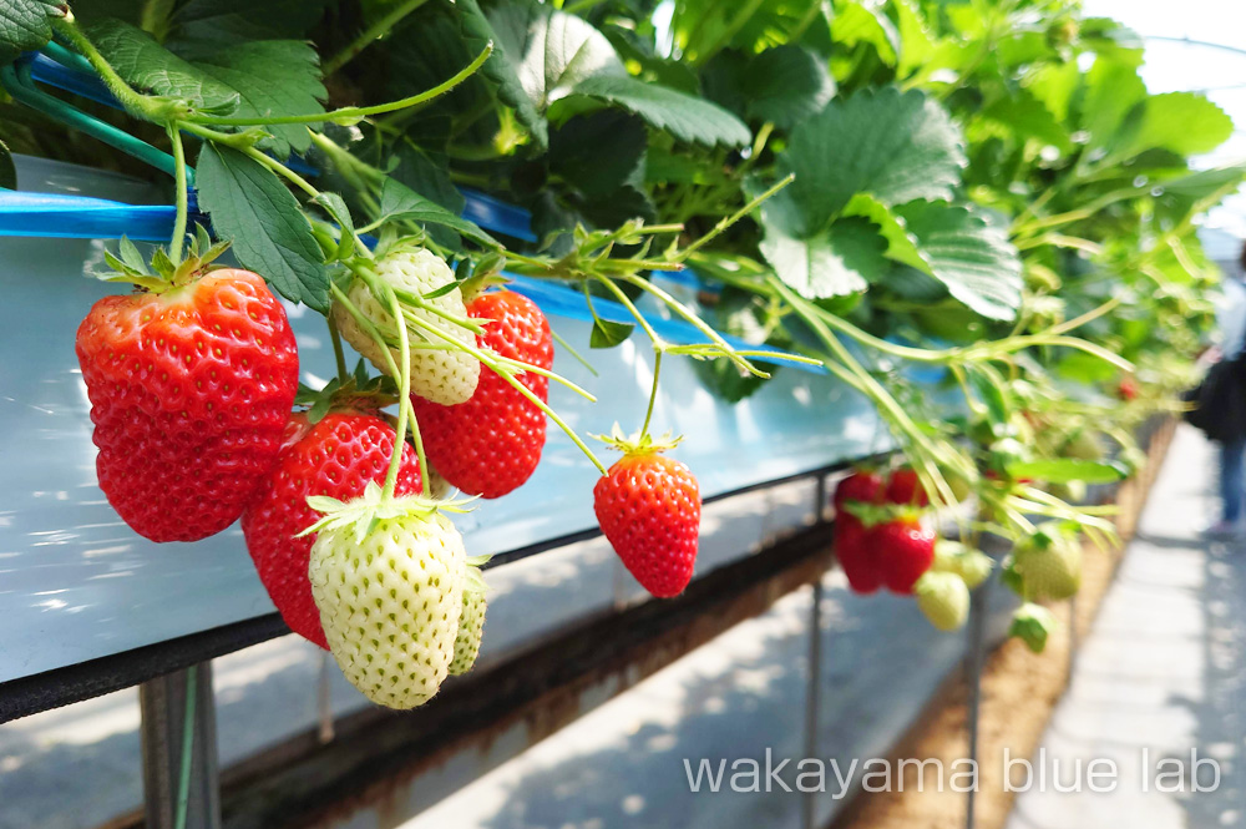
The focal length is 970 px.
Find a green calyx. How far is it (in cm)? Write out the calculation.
Pixel: (374, 510)
Edges: (294, 536), (472, 499)
Apparent size = √((472 - 294)² + (536 - 499)²) = 182 px
True size ≈ 3.1 cm
Distance = focal length · true size / apparent size = 970 · 3.1 / 182 = 16.5 cm
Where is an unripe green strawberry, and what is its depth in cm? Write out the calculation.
Pixel: (388, 594)
Edges: (370, 484), (408, 706)
Apparent size = √((408 - 370)² + (706 - 484)²) = 225 px
True size ≈ 3.7 cm
Distance = focal length · true size / apparent size = 970 · 3.7 / 225 = 16.0 cm
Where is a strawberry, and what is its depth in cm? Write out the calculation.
Pixel: (187, 398)
Edges: (167, 540), (204, 263)
Apparent size = √((204 - 167)² + (540 - 263)²) = 279 px
True size ≈ 4.9 cm
Distance = focal length · true size / apparent size = 970 · 4.9 / 279 = 17.0 cm
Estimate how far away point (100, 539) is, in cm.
22.5
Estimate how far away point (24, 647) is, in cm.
20.8
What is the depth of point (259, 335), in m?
0.169
